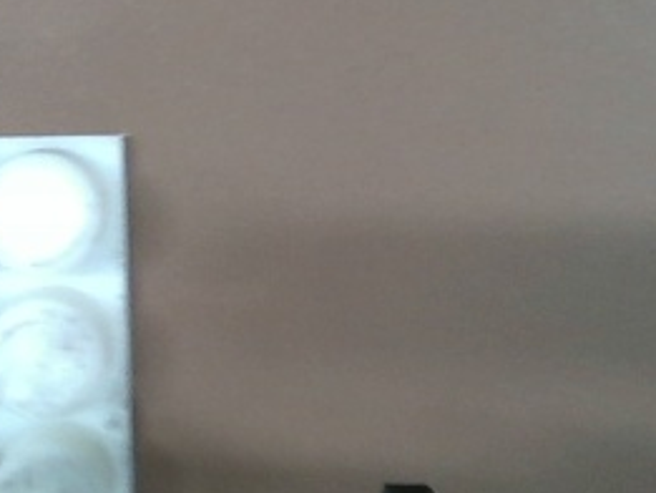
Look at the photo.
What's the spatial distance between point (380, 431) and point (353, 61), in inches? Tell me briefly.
~3.4 in
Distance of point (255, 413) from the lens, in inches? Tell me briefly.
Around 9.2 in.
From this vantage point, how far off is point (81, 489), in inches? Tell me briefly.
Looks like 8.5 in.
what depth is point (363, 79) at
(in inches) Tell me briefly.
8.8 in or so.
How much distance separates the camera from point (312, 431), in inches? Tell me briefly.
That's 9.3 in.
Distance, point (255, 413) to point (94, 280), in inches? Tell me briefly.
1.9 in
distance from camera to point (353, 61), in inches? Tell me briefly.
Roughly 8.8 in from the viewpoint.
